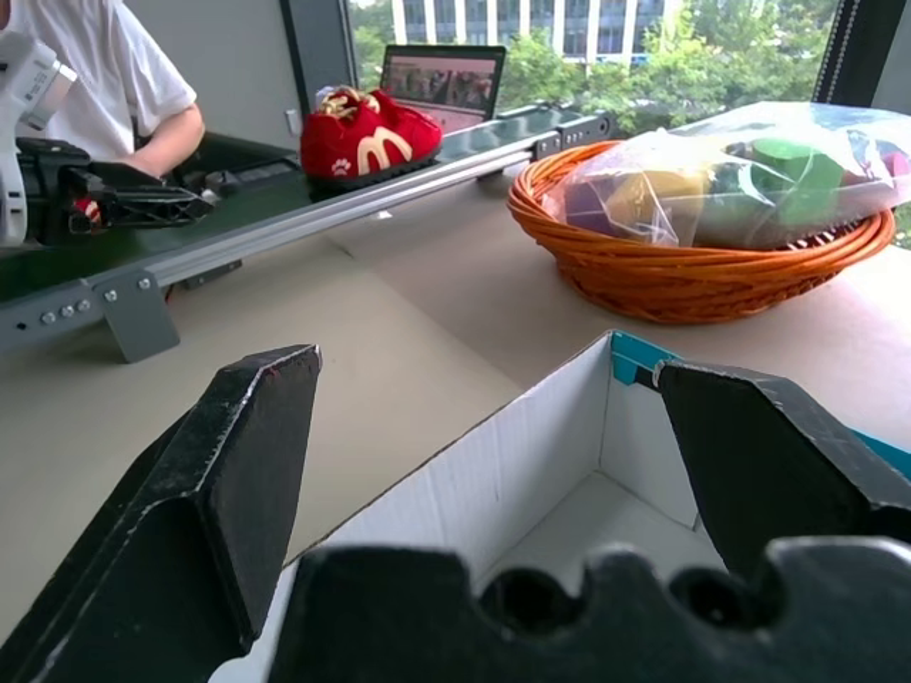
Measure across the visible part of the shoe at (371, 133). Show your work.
True size ~ 9.5 cm
Opposite edges: (368, 184), (375, 92)
Size in the image = sqrt((375 - 368)**2 + (184 - 92)**2) = 92 px
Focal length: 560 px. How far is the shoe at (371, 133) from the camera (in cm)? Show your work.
Distance = focal length * true size / size in the image = 560 * 9.5 / 92 = 57.8 cm
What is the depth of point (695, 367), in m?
0.092
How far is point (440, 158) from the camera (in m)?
0.612
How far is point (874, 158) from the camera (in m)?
0.365
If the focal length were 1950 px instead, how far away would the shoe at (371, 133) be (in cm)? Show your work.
Distance = focal length * true size / size in the image = 1950 * 9.5 / 92 = 201.4 cm
